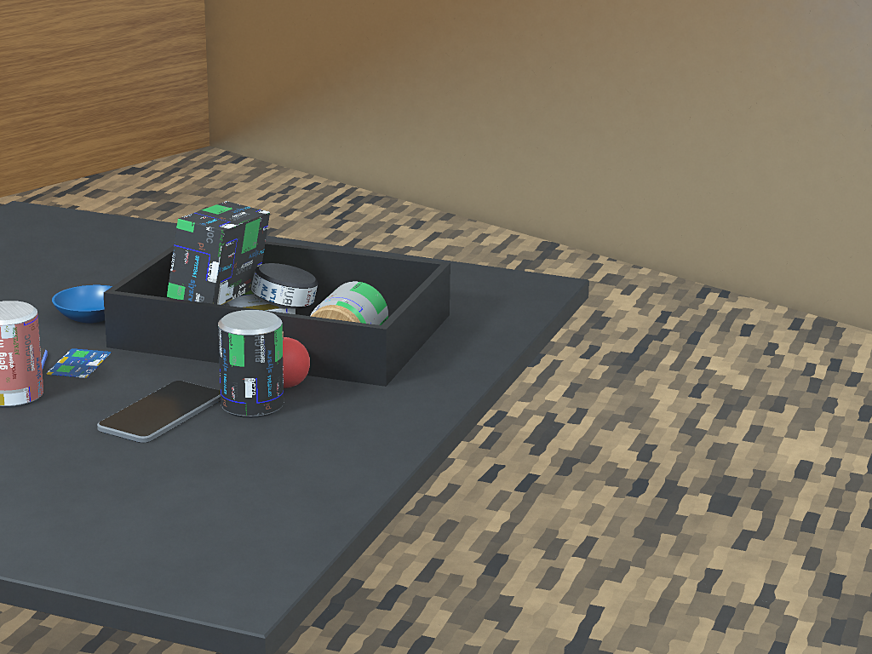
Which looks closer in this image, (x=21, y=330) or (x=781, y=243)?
(x=21, y=330)

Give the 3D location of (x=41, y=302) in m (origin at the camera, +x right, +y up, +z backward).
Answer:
(-0.541, 0.033, -2.334)

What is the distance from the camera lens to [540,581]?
120.33 inches

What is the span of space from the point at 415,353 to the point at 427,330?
0.054 metres

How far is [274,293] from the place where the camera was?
2.220 meters

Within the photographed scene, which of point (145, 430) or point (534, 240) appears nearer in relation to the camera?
point (145, 430)

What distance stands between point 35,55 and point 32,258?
2.819 m

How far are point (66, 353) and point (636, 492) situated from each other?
153.3 cm

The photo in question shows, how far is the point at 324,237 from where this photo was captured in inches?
191.96

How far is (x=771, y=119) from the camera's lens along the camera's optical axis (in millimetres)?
4271

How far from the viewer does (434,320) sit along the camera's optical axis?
7.363 ft

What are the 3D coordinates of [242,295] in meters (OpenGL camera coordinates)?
(-0.262, 0.043, -2.303)

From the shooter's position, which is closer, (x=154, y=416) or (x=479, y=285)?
(x=154, y=416)

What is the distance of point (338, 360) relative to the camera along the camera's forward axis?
2086 millimetres

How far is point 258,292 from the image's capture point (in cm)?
223.3

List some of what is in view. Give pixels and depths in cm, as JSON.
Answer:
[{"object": "box", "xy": [217, 253], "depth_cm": 213.8}, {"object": "can", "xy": [284, 285], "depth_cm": 221.6}]

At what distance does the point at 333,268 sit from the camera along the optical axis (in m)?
2.328

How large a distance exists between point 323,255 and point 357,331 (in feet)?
0.942
